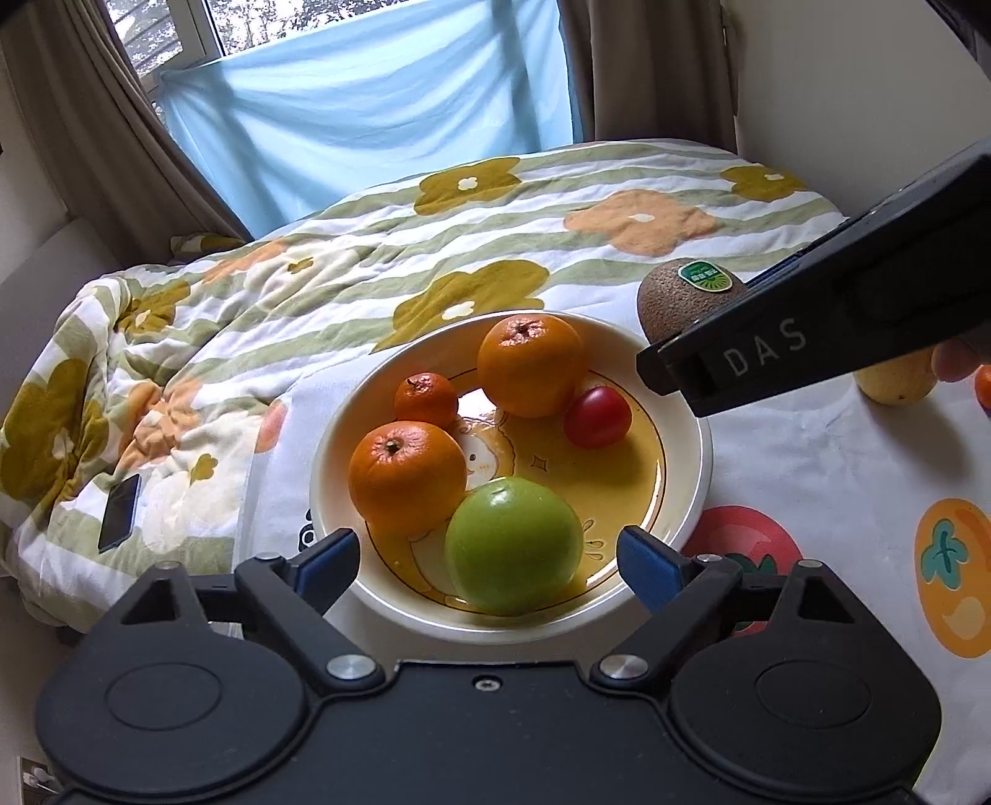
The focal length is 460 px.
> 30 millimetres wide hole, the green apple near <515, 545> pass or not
Nope
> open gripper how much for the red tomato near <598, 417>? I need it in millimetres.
It's about 35 millimetres across.
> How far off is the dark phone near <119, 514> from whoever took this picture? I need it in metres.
Around 0.540 metres.
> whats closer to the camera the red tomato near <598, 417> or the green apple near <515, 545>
Going with the green apple.
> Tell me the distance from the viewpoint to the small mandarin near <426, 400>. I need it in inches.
I'd say 9.7 inches.
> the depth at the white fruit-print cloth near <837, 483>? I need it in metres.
Maybe 0.195 metres.
